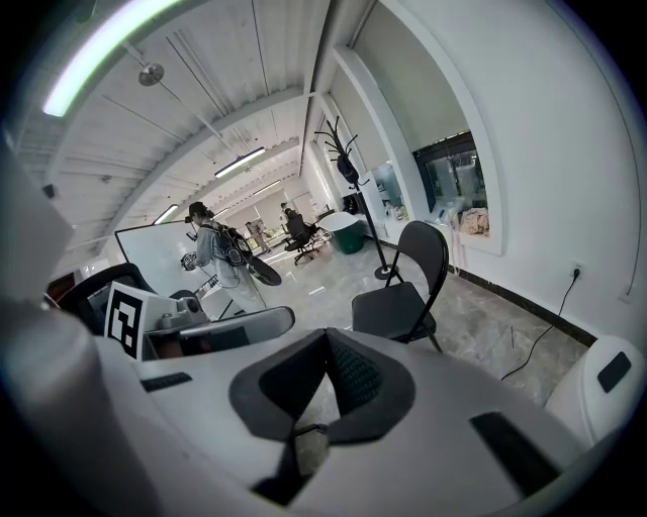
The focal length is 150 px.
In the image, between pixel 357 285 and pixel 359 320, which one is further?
pixel 357 285

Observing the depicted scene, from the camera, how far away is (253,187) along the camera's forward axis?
4202 millimetres

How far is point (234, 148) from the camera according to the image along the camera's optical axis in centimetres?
249.5

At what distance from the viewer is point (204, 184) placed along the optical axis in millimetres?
3132

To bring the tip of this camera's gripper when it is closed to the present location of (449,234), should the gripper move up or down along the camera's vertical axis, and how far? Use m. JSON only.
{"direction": "up", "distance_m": 0.225}

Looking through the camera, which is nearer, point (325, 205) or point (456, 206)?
point (456, 206)

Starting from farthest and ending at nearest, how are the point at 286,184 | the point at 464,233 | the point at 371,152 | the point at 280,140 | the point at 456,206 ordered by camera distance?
the point at 286,184 > the point at 280,140 > the point at 371,152 > the point at 456,206 > the point at 464,233

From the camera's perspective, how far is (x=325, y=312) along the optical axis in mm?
1601

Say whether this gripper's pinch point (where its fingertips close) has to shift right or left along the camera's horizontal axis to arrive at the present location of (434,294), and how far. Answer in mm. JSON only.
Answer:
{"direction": "right", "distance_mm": 391}

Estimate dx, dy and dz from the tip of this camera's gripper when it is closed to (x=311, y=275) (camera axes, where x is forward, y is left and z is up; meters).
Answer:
(2.496, 0.207, -0.294)

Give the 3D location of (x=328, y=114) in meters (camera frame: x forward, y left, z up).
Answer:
(1.812, -0.056, 2.108)

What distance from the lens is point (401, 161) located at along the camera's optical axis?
124.4 centimetres

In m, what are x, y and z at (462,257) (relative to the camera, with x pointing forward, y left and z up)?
(1.029, -1.162, -0.025)

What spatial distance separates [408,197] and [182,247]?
8.472ft

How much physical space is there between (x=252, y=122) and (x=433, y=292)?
3314 millimetres

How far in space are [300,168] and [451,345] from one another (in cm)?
514.1

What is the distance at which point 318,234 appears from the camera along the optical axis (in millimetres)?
4236

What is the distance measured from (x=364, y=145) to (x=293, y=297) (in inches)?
92.46

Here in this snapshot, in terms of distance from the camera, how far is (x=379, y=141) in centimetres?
145.8

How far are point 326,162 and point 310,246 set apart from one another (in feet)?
7.318

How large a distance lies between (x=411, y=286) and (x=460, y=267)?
0.716 metres

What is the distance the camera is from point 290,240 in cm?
400.6

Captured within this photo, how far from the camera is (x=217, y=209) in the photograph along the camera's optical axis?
4.172 metres

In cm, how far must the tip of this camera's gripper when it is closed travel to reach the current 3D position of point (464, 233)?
139.0

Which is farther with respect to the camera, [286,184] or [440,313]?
[286,184]

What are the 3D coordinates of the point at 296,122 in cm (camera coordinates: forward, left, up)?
(261.7, 58.5, 281.2)

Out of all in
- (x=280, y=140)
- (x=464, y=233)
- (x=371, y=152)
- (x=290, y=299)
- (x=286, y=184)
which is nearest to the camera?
(x=464, y=233)
